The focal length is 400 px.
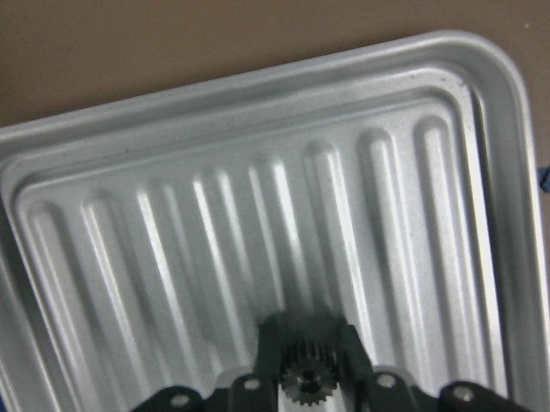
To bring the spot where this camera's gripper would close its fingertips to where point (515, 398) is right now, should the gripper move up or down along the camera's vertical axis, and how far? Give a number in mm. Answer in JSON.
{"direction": "down", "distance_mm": 22}

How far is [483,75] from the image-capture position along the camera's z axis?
138 mm

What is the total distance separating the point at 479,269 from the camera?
0.505 ft

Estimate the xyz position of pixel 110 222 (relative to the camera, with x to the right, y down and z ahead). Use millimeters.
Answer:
(-60, 6, 145)

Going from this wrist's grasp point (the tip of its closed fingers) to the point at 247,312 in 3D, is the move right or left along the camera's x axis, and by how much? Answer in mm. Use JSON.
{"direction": "left", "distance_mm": 23}

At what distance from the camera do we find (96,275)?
148mm

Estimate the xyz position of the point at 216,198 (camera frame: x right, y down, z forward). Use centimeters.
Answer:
(-2.2, -0.3, 14.5)

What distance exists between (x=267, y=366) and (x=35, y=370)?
0.307ft

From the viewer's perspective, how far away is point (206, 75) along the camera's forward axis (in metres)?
0.14

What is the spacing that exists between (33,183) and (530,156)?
17.3 cm

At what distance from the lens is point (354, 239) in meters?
0.15

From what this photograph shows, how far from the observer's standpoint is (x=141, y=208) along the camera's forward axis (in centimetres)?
14.5

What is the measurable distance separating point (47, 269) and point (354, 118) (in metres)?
0.12

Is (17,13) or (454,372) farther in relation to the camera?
(454,372)

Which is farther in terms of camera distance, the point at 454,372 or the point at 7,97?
the point at 454,372

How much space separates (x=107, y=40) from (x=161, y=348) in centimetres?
11.4

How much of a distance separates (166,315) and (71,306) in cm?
3.5

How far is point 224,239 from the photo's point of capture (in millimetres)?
148

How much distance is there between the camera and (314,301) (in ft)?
0.50

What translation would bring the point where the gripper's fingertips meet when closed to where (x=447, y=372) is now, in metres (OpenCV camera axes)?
(0.057, 0.010, 0.001)

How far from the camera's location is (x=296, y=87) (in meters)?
0.14

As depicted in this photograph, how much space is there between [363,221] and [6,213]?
129 mm

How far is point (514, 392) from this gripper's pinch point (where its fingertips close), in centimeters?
8.9

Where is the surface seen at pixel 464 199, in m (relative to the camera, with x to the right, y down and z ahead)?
(0.070, -0.002, 0.149)
